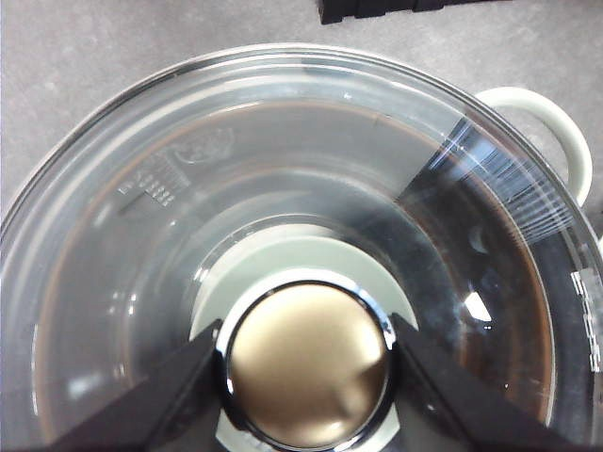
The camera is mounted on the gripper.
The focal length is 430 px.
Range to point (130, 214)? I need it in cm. ~20 cm.
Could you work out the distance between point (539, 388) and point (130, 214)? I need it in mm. ~194 mm.
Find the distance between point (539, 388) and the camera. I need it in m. ~0.18 m.
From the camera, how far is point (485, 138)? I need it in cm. ~18 cm.
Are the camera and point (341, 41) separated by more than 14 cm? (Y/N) Y.
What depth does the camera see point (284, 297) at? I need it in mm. ~106 mm.
